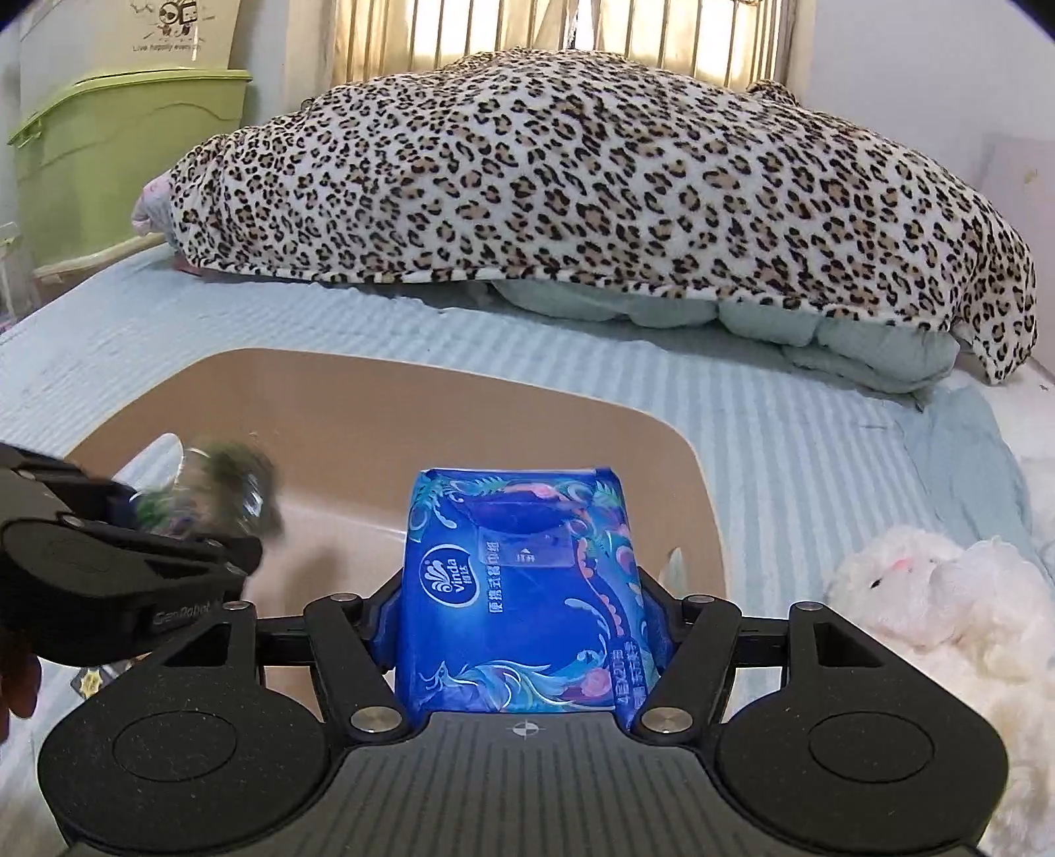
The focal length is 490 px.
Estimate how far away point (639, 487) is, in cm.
25.6
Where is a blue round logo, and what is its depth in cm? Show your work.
Pixel: (445, 572)
Endpoints: (421, 584), (471, 570)
Apparent size = sqrt((471 - 421)**2 + (584 - 570)**2) = 52 px
Physical size ~ 1.2 cm
Distance = focal length * physical size / apparent size = 490 * 1.2 / 52 = 11.3 cm
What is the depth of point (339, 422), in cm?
28.7
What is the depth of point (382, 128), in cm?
56.3
